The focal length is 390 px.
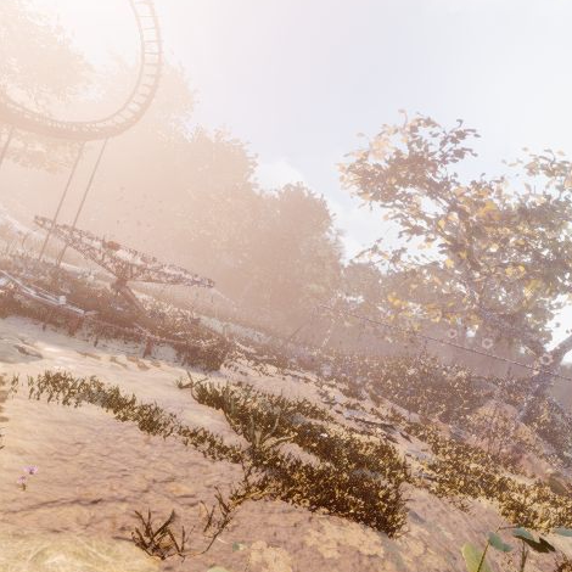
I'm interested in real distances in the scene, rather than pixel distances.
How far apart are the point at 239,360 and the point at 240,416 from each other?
1140 cm

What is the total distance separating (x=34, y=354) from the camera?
37.9 ft

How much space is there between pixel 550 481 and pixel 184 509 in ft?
73.9

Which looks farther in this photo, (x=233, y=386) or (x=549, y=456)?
(x=549, y=456)

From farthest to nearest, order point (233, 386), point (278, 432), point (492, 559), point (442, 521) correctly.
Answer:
point (233, 386) > point (278, 432) > point (442, 521) > point (492, 559)

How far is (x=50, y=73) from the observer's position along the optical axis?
31468mm

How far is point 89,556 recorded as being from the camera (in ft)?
15.2

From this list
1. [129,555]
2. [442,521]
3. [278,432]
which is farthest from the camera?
[278,432]

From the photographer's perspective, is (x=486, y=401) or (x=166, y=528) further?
(x=486, y=401)

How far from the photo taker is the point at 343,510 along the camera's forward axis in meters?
8.28

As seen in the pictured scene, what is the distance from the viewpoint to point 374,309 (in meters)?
76.8

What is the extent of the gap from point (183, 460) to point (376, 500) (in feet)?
15.1

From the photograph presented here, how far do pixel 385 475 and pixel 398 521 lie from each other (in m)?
3.62

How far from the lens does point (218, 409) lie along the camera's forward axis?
490 inches

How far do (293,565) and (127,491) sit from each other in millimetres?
2960

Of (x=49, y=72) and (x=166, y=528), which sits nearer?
(x=166, y=528)

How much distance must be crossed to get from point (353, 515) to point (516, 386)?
3501 cm

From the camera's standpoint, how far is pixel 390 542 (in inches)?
312

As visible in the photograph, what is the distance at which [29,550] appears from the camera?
14.4 feet

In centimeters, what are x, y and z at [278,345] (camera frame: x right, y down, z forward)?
(-101, 704, 4538)

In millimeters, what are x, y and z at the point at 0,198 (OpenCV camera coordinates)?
(-45112, -13568, 60208)

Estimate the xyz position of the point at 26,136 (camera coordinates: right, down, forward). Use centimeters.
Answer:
(-2215, -1259, 3273)

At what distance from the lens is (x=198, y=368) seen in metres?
18.0
